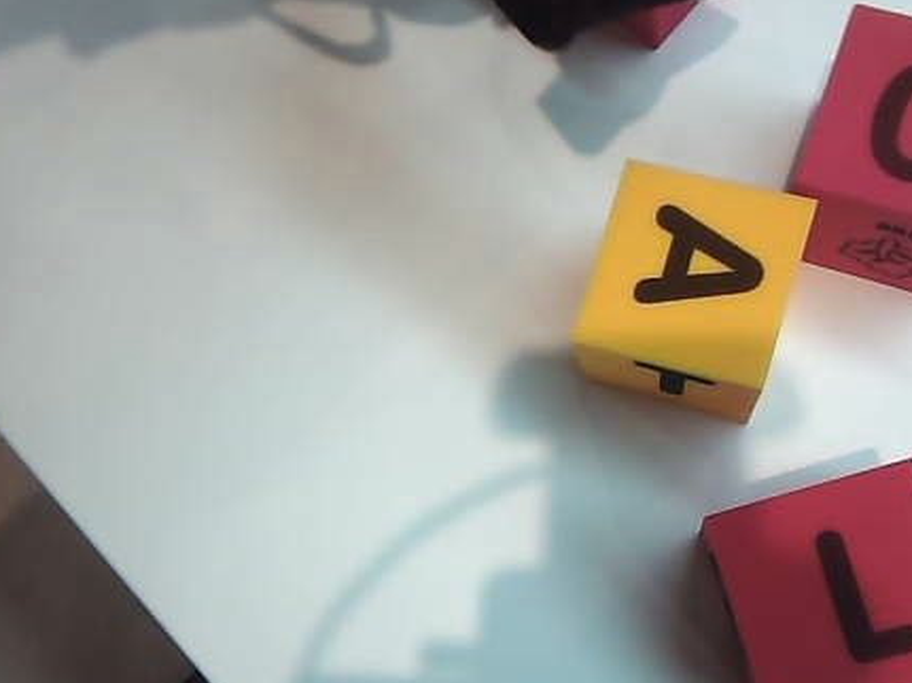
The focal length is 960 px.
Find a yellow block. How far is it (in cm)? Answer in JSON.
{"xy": [690, 289], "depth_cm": 24.1}
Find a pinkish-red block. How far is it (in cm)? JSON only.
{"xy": [910, 153], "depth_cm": 23.8}
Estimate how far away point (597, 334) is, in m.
0.242
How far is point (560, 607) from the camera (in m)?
0.282
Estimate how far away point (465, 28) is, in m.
0.318
